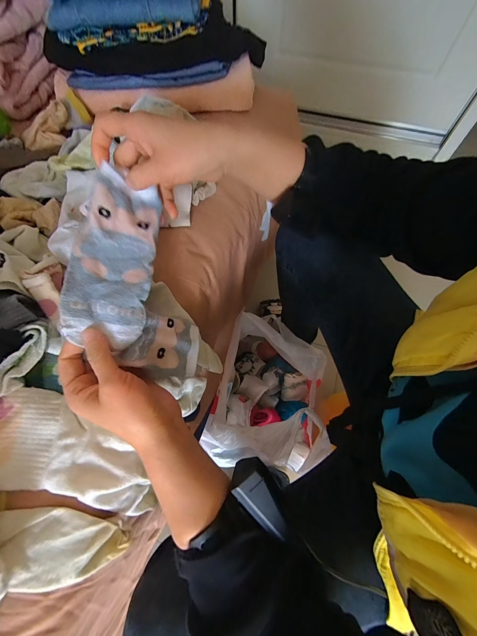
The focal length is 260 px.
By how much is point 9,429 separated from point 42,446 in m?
0.03

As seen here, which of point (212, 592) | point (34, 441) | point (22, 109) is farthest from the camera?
point (22, 109)

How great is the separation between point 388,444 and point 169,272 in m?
0.31

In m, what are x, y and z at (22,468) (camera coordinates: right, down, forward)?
(-0.198, 0.137, 0.236)

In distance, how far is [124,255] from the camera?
268 millimetres

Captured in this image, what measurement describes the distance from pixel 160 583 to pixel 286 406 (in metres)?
0.46

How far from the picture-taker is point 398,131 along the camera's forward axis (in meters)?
1.02

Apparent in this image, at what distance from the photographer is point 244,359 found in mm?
727

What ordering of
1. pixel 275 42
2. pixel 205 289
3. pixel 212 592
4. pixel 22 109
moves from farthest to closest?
pixel 275 42
pixel 22 109
pixel 205 289
pixel 212 592

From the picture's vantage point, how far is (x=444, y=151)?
128.6 cm

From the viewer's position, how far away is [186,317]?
1.099ft

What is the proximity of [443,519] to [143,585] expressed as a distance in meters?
0.29

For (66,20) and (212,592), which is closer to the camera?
(212,592)

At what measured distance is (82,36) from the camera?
401 millimetres

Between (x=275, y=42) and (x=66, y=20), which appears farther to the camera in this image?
(x=275, y=42)

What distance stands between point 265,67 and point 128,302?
1.36 metres

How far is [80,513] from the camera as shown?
9.52 inches

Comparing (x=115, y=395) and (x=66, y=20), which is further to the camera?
(x=66, y=20)

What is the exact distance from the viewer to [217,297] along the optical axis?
396mm

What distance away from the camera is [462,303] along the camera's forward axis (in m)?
0.20

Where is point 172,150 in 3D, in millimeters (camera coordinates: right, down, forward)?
(-60, -152, 234)

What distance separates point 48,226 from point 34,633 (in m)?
0.40

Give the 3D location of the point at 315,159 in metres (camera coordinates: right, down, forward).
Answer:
(0.085, -0.175, 0.285)
